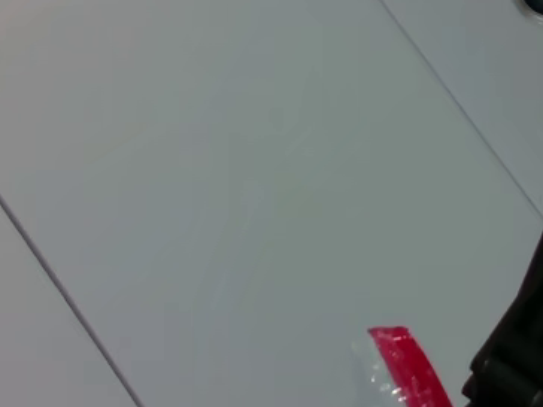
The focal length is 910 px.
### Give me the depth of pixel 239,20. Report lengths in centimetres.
Depth: 59 cm.

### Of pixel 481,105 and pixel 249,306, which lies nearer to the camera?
Pixel 249,306 is closer.

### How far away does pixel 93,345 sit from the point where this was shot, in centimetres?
It's roughly 46 cm from the lens.

